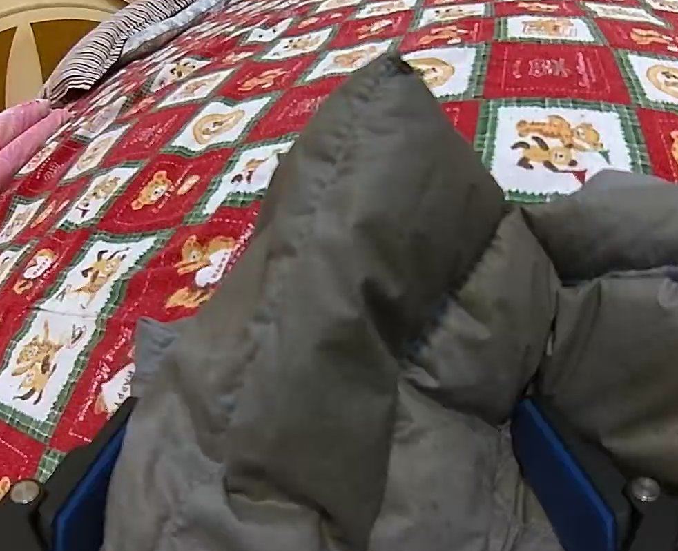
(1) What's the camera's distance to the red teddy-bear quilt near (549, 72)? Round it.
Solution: 24 cm.
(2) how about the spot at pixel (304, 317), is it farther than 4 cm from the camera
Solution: Yep.
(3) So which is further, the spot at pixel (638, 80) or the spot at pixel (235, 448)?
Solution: The spot at pixel (638, 80).
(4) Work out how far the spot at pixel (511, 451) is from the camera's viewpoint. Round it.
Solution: 9 cm.
